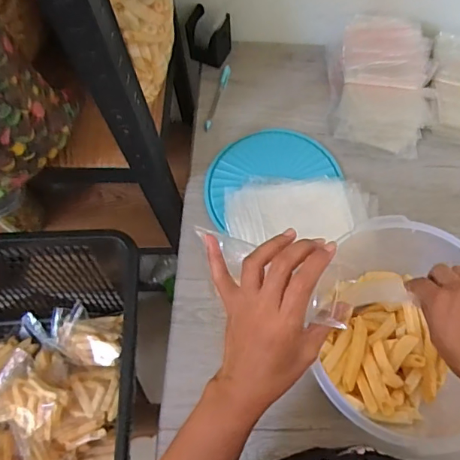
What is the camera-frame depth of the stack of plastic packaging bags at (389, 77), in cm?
72.3
